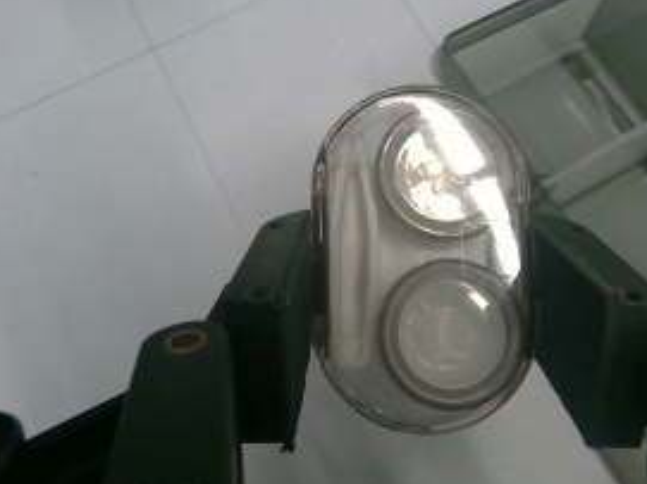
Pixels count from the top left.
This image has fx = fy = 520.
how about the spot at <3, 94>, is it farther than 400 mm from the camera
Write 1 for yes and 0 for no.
0
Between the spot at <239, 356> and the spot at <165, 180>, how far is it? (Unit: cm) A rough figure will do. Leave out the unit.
12
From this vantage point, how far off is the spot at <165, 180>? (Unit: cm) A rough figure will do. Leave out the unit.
18
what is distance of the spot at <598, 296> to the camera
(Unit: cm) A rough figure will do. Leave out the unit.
7
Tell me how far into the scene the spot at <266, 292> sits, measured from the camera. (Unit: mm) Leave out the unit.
72
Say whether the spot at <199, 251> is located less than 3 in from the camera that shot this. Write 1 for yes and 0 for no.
0
